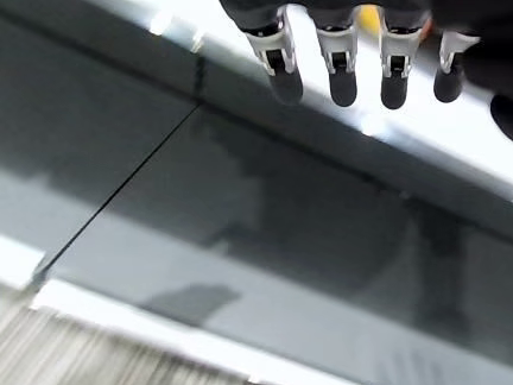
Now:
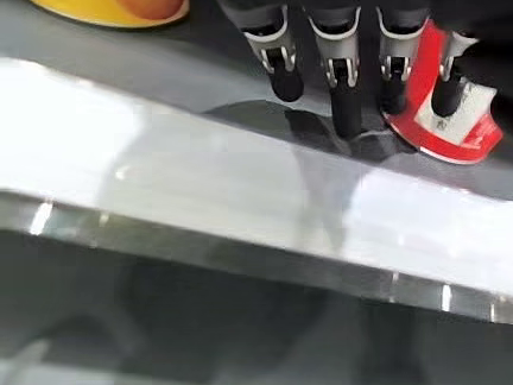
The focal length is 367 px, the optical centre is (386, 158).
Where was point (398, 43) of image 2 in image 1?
on the gripper
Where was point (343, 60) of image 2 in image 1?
on the gripper
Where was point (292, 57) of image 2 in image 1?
on the gripper
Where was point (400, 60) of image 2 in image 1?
on the gripper
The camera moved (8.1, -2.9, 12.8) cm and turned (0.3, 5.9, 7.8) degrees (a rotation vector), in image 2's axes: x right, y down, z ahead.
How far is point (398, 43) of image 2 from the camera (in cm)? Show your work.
In image 1: it moves with the camera, so can't triangulate
Depth ≈ 14.3 cm
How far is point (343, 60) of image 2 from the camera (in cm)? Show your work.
In image 1: it moves with the camera, so can't triangulate
Depth ≈ 14.9 cm
